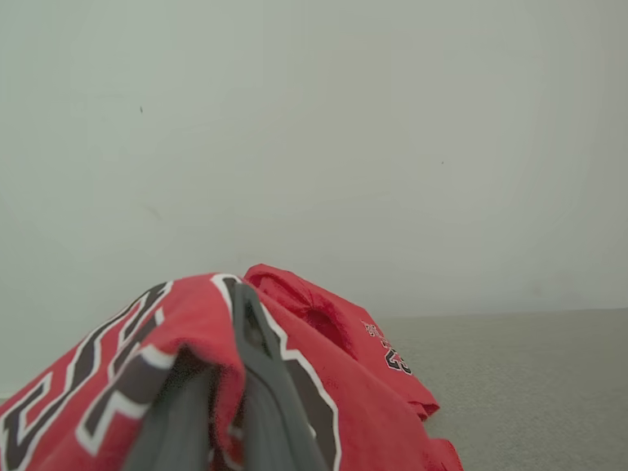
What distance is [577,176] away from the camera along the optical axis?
3.020ft

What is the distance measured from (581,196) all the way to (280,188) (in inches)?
25.75

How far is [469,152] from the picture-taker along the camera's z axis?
2.667 ft

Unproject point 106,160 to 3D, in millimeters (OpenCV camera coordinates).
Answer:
(-324, -121, 588)

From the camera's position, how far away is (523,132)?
84.1cm

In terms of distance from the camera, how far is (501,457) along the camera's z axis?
0.319m

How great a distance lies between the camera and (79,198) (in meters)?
0.587

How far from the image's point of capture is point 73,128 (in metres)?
0.558

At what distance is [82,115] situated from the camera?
559mm

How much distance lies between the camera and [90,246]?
0.611 meters

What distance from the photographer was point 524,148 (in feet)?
2.796

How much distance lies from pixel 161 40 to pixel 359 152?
1.209 ft

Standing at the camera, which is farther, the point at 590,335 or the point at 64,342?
the point at 64,342

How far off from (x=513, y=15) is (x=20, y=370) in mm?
1067

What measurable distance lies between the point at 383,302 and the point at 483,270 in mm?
227

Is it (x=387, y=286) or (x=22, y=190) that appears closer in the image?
(x=22, y=190)

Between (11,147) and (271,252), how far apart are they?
455 mm

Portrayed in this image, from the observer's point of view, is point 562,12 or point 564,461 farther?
point 562,12

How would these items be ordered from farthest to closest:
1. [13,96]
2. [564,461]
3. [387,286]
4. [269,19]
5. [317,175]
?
[387,286], [317,175], [269,19], [13,96], [564,461]

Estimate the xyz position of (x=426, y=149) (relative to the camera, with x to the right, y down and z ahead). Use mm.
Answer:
(195, -152, 781)

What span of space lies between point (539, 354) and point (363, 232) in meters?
0.370

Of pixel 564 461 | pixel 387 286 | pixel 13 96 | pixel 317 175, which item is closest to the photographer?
pixel 564 461

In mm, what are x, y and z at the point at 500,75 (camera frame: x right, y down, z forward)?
(318, -278, 788)
